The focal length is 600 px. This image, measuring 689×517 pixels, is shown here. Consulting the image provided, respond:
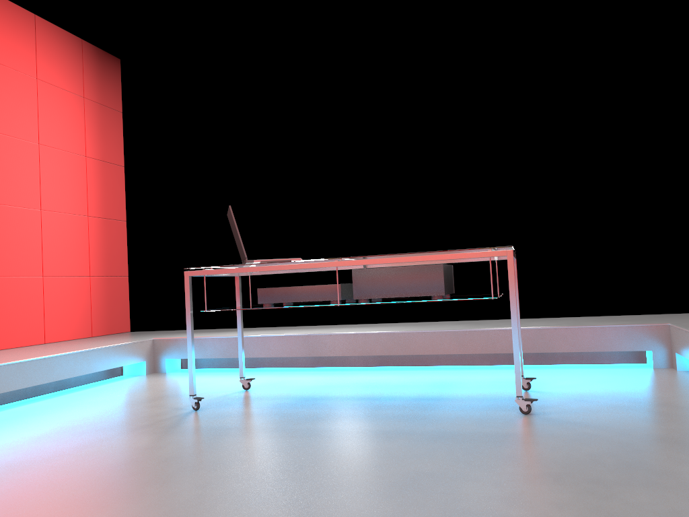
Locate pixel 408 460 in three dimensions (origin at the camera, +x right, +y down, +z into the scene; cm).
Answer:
(20, 64, 190)

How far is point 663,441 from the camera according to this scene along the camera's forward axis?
1945 mm

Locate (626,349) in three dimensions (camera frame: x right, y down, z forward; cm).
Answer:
(163, 52, 344)

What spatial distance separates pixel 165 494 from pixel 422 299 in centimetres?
142

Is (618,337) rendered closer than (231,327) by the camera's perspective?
Yes

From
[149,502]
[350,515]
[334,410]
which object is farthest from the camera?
[334,410]

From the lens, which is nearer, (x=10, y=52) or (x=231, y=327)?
(x=10, y=52)

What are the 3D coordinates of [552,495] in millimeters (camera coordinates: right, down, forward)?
(532, 606, 1529)

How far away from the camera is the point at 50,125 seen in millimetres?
4614

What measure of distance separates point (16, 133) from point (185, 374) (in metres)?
2.12

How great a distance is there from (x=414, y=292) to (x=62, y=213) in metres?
3.24

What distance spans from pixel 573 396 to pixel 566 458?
0.98 meters

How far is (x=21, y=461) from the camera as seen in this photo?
213 cm

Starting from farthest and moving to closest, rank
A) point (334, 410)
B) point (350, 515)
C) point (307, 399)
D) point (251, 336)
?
1. point (251, 336)
2. point (307, 399)
3. point (334, 410)
4. point (350, 515)

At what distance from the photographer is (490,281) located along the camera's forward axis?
4.45 meters

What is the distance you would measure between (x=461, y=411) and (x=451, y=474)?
84 cm

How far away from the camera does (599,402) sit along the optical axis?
258cm

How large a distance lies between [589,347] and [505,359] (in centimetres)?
53

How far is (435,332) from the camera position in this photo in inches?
148

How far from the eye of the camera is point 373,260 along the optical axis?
104 inches

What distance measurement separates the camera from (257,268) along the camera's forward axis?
2800 mm

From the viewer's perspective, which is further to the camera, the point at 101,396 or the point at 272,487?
the point at 101,396

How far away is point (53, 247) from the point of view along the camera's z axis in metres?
4.57
